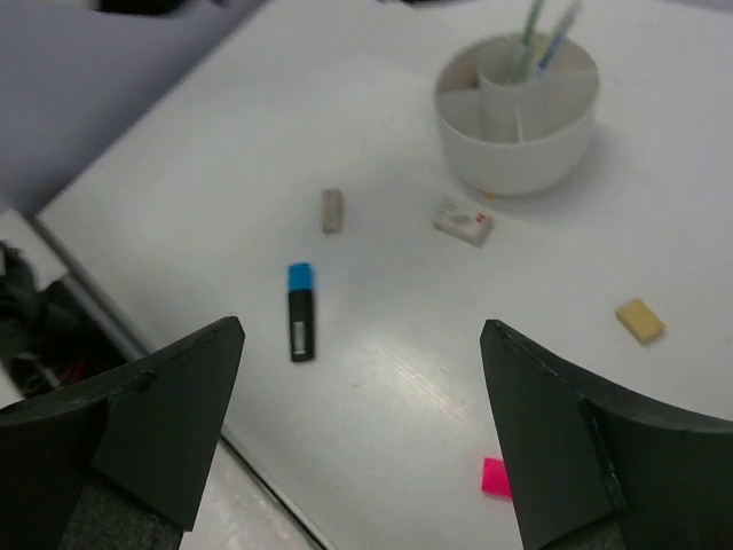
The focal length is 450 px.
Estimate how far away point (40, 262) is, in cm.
58.9
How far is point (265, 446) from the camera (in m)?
0.41
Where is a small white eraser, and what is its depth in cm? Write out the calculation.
Position in the image: (464, 220)
Opposite edges: (439, 209), (488, 230)
Size in the image = √((488 − 439)² + (230 − 209)²) = 53 px
True size ≈ 5.5 cm
Distance = focal length × true size / size in the image = 450 × 5.5 / 53 = 46.7 cm
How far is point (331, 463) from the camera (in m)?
0.39
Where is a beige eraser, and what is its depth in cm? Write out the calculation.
Position in the image: (635, 315)
Opposite edges: (630, 330), (651, 311)
Size in the image = √((651 − 630)² + (330 − 311)²) = 28 px
True size ≈ 2.5 cm
Distance = focal length × true size / size in the image = 450 × 2.5 / 28 = 40.2 cm
